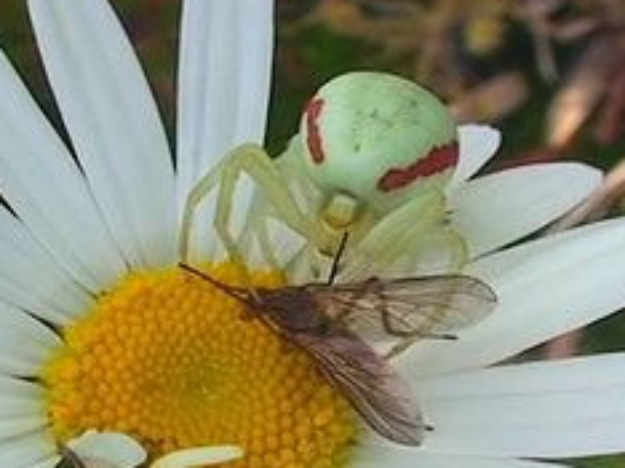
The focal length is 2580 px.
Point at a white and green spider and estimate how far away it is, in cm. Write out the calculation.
Pixel: (343, 183)
Edge pixels: (182, 231), (458, 151)
Size in pixels = √((458 - 182)² + (231 - 151)²) = 287 px
True size ≈ 1.3 cm
Distance from the camera = focal length × true size / size in pixels = 2580 × 1.3 / 287 = 11.7 cm
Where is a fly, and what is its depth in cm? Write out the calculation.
Pixel: (364, 324)
Edge pixels: (182, 266), (484, 316)
Size in pixels = √((484 - 182)² + (316 - 266)²) = 306 px
True size ≈ 1.4 cm
Distance from the camera = focal length × true size / size in pixels = 2580 × 1.4 / 306 = 11.8 cm
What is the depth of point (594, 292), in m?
0.12
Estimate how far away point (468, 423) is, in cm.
12.2
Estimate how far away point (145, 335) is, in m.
0.12
